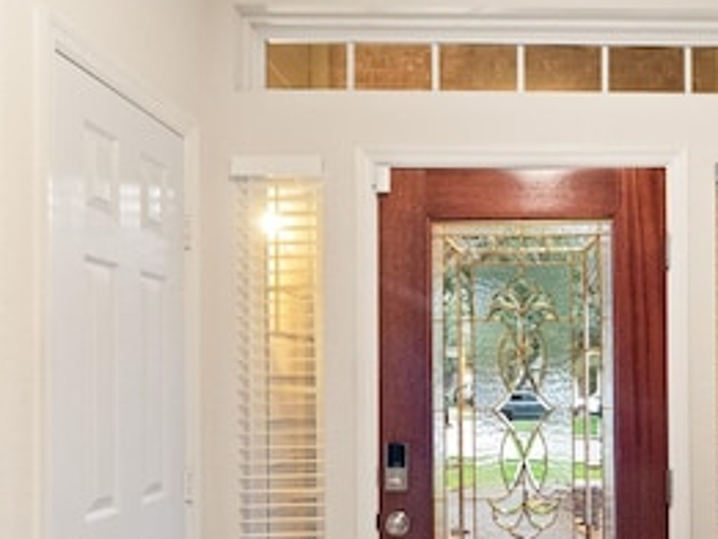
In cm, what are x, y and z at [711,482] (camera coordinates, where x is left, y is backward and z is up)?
(-111, -234, -67)

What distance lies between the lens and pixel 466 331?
2607mm

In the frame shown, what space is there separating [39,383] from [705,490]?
185 cm

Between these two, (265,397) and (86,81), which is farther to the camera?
(265,397)

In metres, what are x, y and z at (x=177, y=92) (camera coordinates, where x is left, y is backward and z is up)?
(0.49, -2.67, 0.50)

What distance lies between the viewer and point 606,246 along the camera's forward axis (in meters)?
2.54

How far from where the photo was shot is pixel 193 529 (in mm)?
2576

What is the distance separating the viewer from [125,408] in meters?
2.24

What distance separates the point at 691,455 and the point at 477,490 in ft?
2.32

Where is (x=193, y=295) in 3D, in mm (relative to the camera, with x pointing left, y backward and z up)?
(472, -2669, -95)

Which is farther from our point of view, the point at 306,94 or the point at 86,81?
the point at 306,94

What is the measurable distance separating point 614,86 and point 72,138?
1609 mm

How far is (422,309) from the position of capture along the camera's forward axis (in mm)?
2625

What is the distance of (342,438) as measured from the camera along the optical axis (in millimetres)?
2626

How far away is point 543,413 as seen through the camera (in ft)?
8.29

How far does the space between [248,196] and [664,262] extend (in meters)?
1.36

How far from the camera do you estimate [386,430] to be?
2.60 m

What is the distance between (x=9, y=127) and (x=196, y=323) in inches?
36.6

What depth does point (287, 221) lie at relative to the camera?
278cm

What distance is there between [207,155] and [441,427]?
45.0 inches

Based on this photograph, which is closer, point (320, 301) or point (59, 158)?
point (59, 158)
